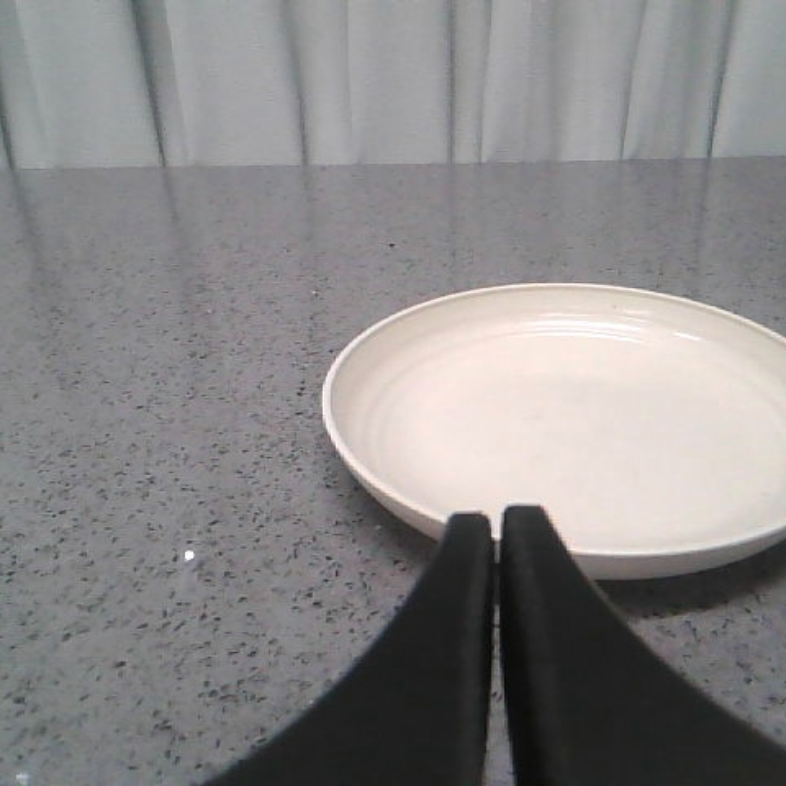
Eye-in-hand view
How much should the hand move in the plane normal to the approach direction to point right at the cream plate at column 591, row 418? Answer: 44 mm to the right, 70 mm down
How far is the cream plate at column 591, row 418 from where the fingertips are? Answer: 209 mm
